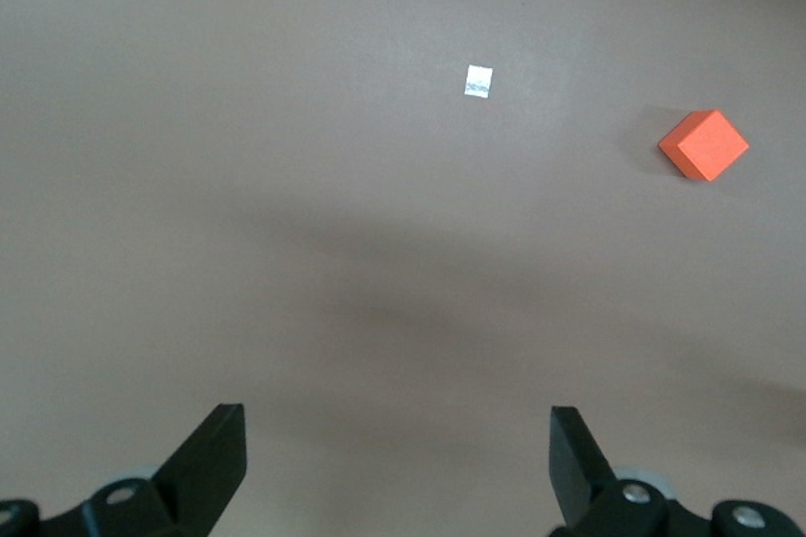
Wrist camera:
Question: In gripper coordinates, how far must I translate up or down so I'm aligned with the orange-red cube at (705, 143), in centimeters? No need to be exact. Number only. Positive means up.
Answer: 11

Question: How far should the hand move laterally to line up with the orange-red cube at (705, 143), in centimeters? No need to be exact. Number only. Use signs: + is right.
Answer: 27

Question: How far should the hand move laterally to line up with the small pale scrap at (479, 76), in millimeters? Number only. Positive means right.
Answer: 57

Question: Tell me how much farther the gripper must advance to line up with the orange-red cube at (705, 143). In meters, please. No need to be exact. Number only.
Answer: 0.33

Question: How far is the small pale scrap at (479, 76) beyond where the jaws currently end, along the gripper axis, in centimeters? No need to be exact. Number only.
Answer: 38

